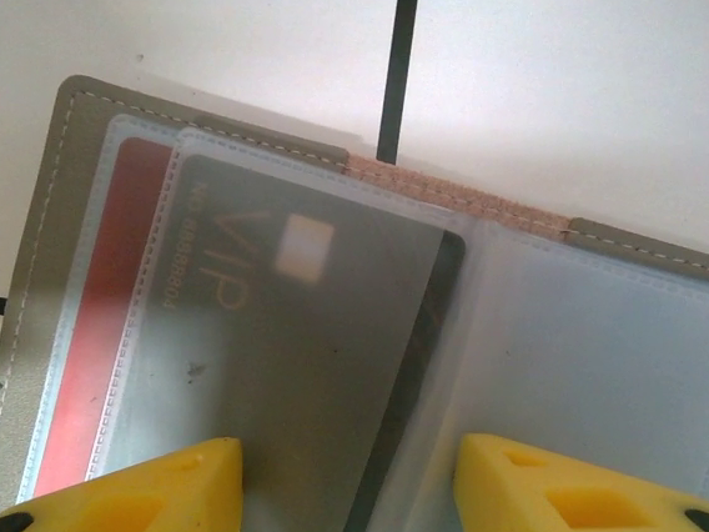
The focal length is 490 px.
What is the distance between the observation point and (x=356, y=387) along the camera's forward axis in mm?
89

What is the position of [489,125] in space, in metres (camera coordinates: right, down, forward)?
(0.026, -0.027, 0.095)

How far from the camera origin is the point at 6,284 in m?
0.11

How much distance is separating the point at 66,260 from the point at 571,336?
0.314ft

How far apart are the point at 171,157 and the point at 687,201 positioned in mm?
96

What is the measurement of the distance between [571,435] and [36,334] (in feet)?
0.34

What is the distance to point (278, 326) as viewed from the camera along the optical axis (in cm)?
8.9

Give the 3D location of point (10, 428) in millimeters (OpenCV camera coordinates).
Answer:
(-71, 34, 98)

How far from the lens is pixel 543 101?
94 mm

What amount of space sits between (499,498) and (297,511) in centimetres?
3.8

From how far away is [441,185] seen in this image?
9.5 cm

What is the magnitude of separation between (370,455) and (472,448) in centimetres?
1.8

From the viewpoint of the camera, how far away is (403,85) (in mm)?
97

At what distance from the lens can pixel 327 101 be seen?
9.9cm

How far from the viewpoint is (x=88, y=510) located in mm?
65

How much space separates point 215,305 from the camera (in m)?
0.09

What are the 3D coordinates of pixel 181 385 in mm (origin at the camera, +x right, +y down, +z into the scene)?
(-33, 22, 91)

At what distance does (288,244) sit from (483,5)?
5.9 centimetres
